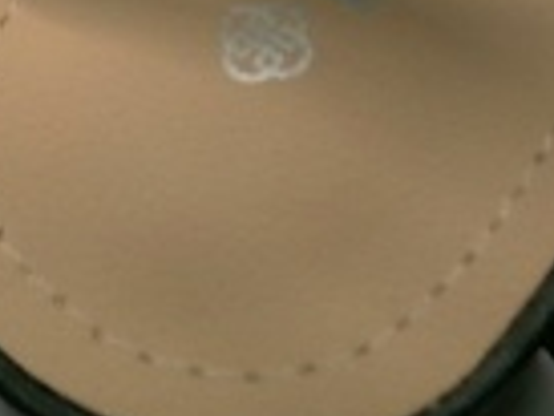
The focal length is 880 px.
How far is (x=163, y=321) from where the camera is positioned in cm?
6.5

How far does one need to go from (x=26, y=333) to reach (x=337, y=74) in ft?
0.10

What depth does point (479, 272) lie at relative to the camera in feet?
0.22

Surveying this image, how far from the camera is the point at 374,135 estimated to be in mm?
72

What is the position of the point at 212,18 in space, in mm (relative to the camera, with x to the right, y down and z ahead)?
(-6, -16, 74)

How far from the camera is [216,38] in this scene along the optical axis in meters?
0.07

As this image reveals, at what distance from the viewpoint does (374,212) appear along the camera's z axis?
0.07m

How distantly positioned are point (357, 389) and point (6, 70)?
0.04 metres

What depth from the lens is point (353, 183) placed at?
0.07m

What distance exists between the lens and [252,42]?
2.76 inches

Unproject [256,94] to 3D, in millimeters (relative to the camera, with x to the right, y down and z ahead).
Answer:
(-2, -9, 68)

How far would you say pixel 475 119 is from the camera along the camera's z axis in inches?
2.88

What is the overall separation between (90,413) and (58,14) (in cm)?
3.1

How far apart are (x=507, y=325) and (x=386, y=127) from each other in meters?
0.02

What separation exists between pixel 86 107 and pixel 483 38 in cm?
3.4

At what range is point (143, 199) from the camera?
69 mm

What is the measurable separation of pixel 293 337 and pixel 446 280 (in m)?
0.01

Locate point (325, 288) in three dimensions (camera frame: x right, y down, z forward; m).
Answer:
(0.003, 0.006, 0.067)
